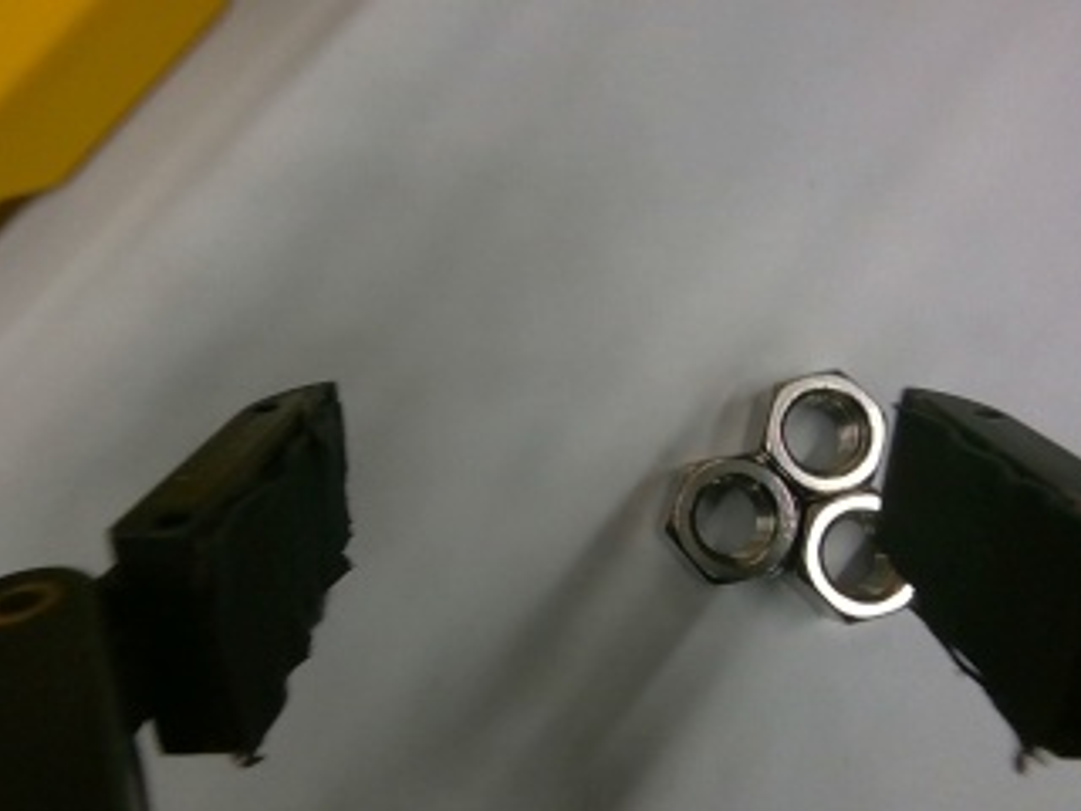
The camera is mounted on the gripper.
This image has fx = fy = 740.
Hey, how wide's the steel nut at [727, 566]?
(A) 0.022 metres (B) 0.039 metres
A
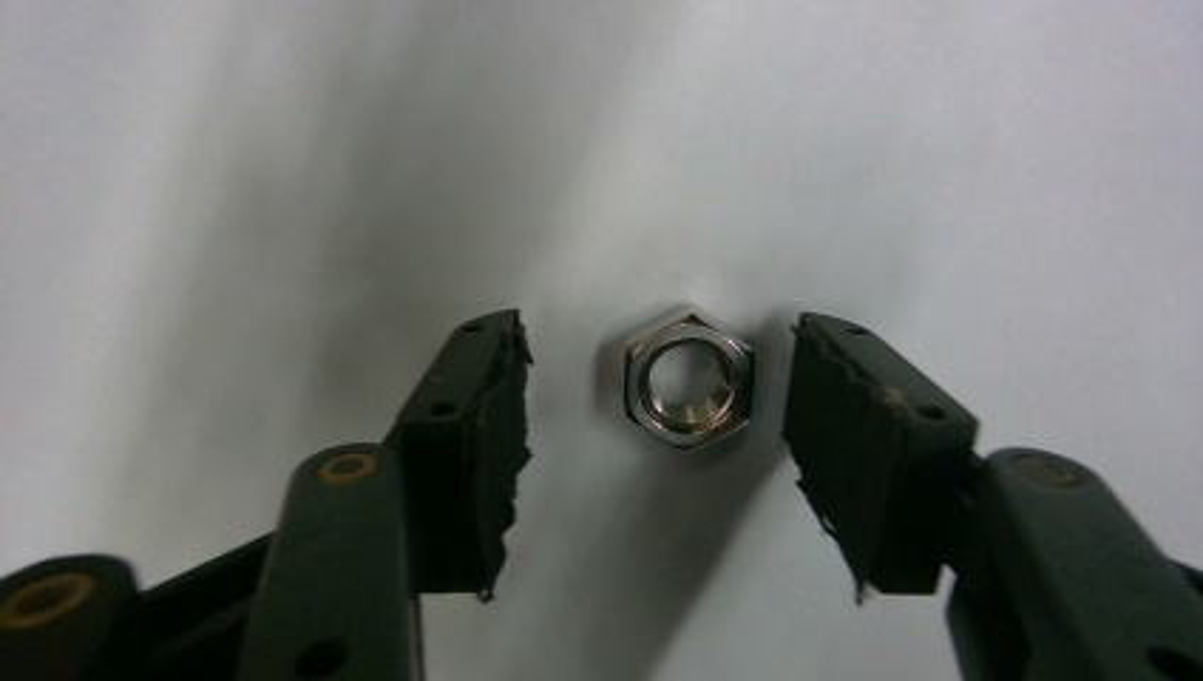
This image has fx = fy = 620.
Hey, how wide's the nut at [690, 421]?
0.021 metres
